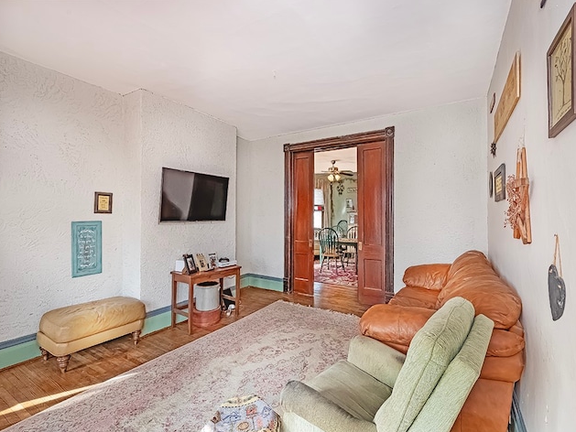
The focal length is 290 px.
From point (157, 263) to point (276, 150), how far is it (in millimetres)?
2861

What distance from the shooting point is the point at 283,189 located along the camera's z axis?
17.0ft

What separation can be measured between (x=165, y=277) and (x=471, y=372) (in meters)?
3.38

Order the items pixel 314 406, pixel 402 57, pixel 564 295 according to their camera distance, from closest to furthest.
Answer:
pixel 564 295, pixel 314 406, pixel 402 57

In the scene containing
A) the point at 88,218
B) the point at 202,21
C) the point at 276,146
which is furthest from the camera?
the point at 276,146

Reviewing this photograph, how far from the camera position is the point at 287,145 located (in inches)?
201

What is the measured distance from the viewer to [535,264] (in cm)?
142

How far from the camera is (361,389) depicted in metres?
1.56

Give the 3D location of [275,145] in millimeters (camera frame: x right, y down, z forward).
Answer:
(-237, -1305, 5268)

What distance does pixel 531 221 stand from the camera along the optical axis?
1467 millimetres

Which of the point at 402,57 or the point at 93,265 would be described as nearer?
the point at 402,57

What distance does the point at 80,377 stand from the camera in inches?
95.4

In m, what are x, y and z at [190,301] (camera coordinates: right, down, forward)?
(-1.14, 1.00, 3.34)

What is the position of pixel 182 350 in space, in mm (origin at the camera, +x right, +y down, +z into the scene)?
(-1055, 1342, 2868)

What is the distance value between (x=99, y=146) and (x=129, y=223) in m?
0.92

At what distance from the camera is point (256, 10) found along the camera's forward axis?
197 centimetres

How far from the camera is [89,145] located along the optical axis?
3131 mm

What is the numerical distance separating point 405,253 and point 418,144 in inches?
60.1

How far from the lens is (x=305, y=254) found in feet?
16.8

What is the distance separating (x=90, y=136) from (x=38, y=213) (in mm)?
963

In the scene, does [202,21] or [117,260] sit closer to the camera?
[202,21]

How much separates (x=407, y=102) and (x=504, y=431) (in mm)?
3419

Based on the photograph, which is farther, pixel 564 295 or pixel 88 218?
pixel 88 218
